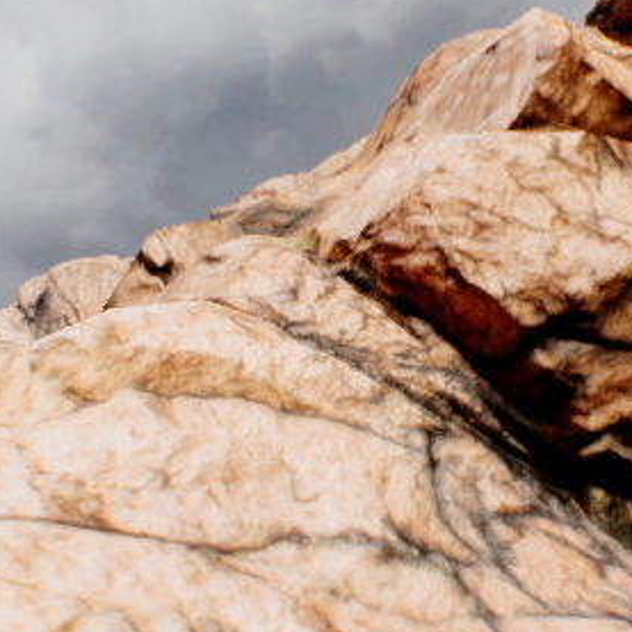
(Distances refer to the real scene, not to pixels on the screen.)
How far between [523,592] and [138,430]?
5987 millimetres

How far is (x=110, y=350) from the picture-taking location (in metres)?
11.1

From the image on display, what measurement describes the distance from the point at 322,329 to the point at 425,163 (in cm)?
421

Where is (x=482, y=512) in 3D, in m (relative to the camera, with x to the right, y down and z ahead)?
(2.68, 3.22, 11.90)

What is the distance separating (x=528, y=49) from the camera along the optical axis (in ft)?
58.9

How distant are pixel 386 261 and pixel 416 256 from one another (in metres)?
0.68

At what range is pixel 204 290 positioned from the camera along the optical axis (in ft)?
49.6

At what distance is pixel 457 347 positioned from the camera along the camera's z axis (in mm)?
14403

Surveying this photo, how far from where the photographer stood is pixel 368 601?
8.96 meters

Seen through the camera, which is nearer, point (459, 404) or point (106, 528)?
point (106, 528)

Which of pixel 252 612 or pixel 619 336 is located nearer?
pixel 252 612

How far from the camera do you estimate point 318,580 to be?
8.97 m

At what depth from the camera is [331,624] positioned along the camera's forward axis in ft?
27.0

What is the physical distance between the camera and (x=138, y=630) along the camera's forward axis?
6.87 meters

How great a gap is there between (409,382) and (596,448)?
362cm

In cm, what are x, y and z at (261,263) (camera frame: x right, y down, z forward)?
(-122, -110, 1584)

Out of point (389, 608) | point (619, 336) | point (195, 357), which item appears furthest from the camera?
point (619, 336)

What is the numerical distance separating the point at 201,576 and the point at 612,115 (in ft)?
49.2

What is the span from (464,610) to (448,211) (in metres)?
7.76

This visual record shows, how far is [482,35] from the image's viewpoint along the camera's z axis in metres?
25.4

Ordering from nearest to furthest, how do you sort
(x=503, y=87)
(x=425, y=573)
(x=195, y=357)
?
1. (x=425, y=573)
2. (x=195, y=357)
3. (x=503, y=87)

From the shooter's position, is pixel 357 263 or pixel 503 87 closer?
pixel 357 263

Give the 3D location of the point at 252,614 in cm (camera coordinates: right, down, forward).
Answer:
(-71, 329, 782)
